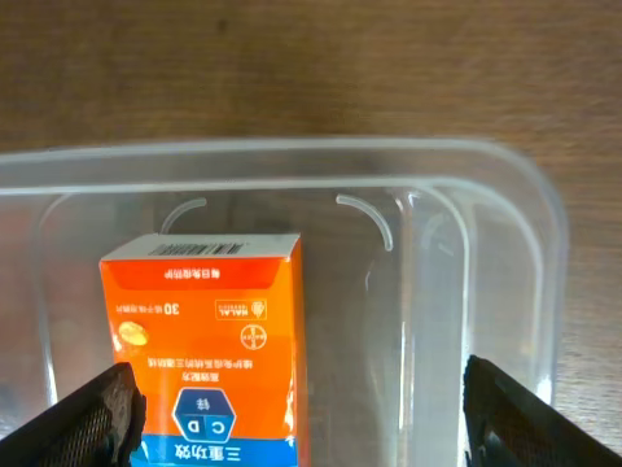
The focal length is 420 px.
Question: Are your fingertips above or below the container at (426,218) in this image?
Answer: In the image, the fingertips are below the container at (426,218).

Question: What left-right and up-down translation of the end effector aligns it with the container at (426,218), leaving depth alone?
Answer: 59 mm right and 4 mm up should do it.

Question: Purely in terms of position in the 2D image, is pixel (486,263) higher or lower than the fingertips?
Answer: In the 2D image, pixel (486,263) appears higher than the fingertips.

